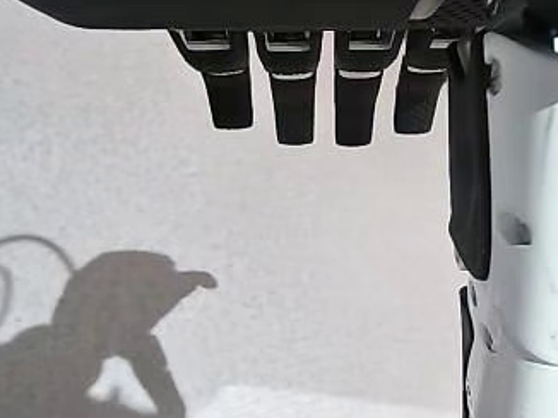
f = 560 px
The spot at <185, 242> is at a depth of fifty-eight centimetres.
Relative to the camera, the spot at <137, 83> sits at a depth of sixty-two centimetres.
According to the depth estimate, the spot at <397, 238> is sixty-eight centimetres from the camera.
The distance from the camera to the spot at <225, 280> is fifty-eight centimetres.
